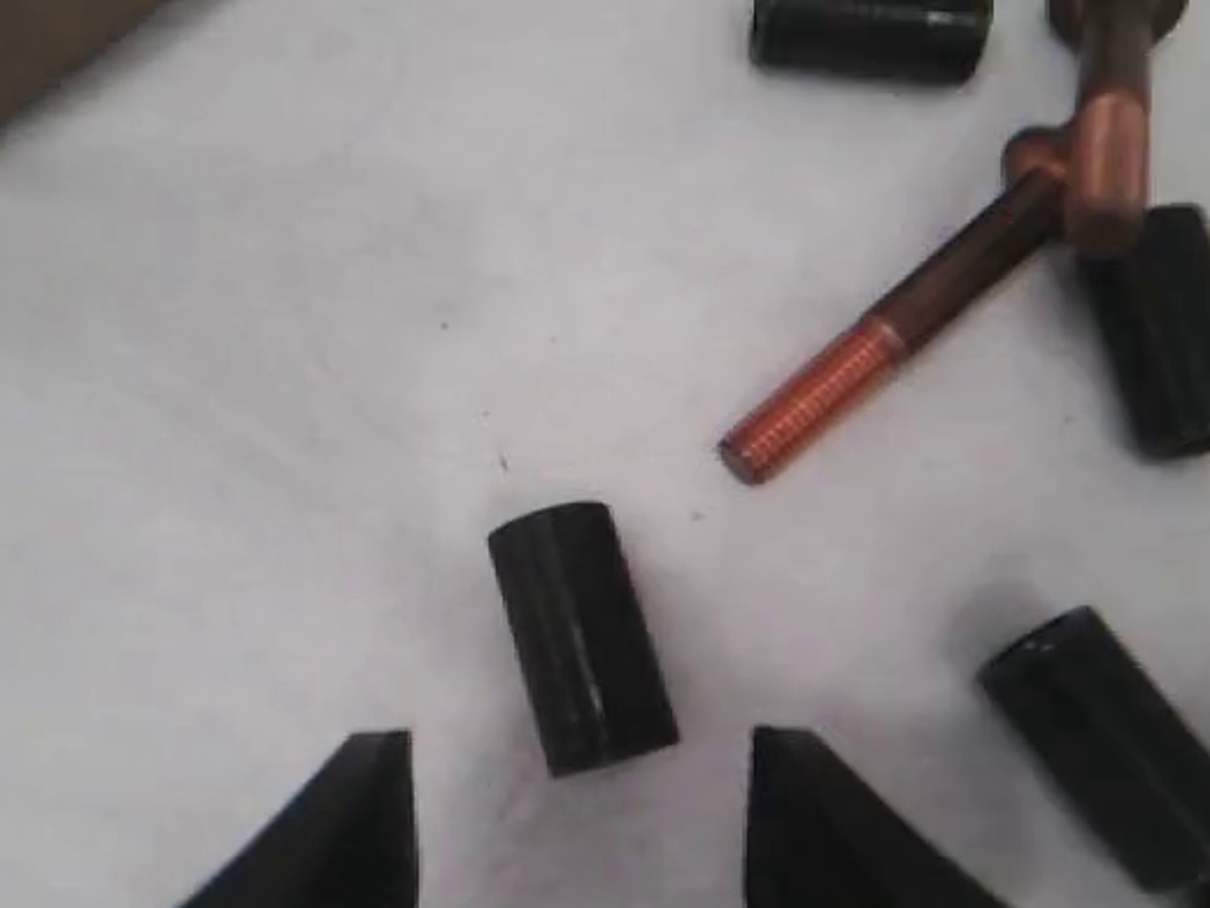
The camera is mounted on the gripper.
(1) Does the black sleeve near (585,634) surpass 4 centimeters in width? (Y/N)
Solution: N
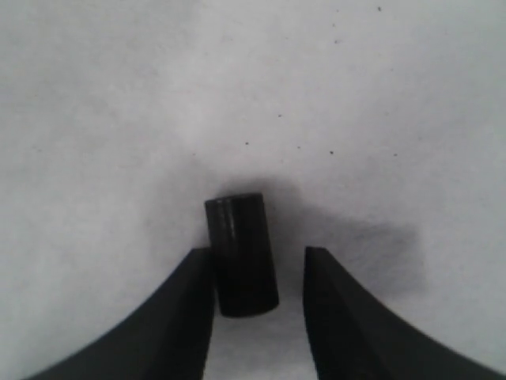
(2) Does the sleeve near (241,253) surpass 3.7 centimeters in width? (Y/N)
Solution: N
